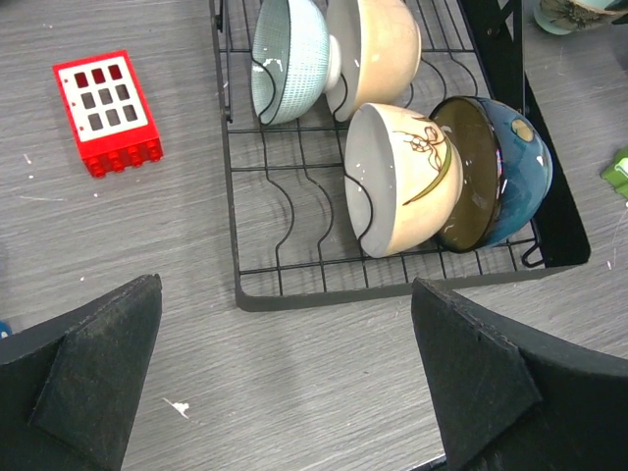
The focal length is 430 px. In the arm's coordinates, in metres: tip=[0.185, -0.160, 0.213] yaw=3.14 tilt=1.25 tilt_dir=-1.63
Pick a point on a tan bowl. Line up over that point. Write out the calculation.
Tan bowl: pixel (371, 25)
Where the gripper would land: (245, 353)
Error right in the picture ≈ 0.077 m
Error up in the picture ≈ 0.227 m
Picture right, in the arm's axes = (cos(yaw), sin(yaw)) = (cos(3.14), sin(3.14)) = (-1.000, 0.002)
Picture up, in the arm's axes = (-sin(yaw), cos(yaw)) = (-0.002, -1.000)
Move = error right * picture right + error up * picture up = 0.077 * (-1.000, 0.002) + 0.227 * (-0.002, -1.000) = (-0.077, -0.227) m
New position = tip + move = (0.185, -0.160) + (-0.077, -0.227) = (0.108, -0.387) m
Length of the move = sqrt((-0.077)^2 + (-0.227)^2) = 0.240 m
Already lined up (within 0.02 m)? 0.240 >= 0.02, so no
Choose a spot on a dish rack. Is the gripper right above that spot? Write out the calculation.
Dish rack: pixel (305, 267)
Where the gripper would land: (245, 353)
Error right in the picture ≈ 0.049 m
Error up in the picture ≈ 0.073 m
Picture right, in the arm's axes = (cos(yaw), sin(yaw)) = (cos(3.14), sin(3.14)) = (-1.000, 0.002)
Picture up, in the arm's axes = (-sin(yaw), cos(yaw)) = (-0.002, -1.000)
Move = error right * picture right + error up * picture up = 0.049 * (-1.000, 0.002) + 0.073 * (-0.002, -1.000) = (-0.049, -0.073) m
New position = tip + move = (0.185, -0.160) + (-0.049, -0.073) = (0.136, -0.233) m
Length of the move = sqrt((-0.049)^2 + (-0.073)^2) = 0.088 m
Lined up (within 0.02 m)? 0.088 >= 0.02, so no
